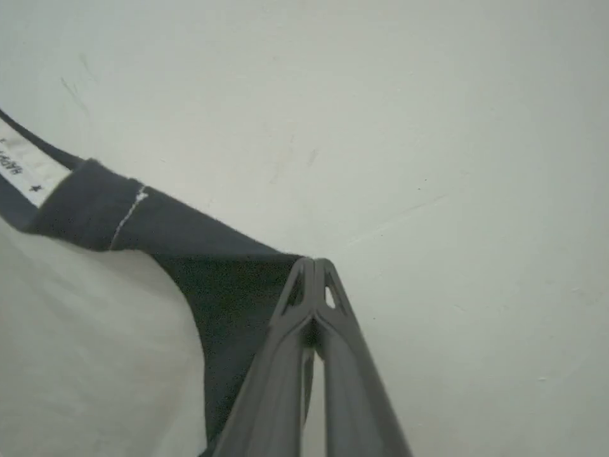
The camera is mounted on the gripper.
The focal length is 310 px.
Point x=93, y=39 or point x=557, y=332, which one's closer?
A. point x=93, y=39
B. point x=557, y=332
B. point x=557, y=332
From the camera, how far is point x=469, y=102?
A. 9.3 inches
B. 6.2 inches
B. 6.2 inches
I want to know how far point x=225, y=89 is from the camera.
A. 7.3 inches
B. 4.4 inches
A. 7.3 inches
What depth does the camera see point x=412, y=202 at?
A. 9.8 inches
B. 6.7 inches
B. 6.7 inches
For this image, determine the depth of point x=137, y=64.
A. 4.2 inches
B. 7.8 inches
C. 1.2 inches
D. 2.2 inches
B. 7.8 inches
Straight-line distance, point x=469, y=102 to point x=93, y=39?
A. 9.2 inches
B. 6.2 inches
A. 9.2 inches
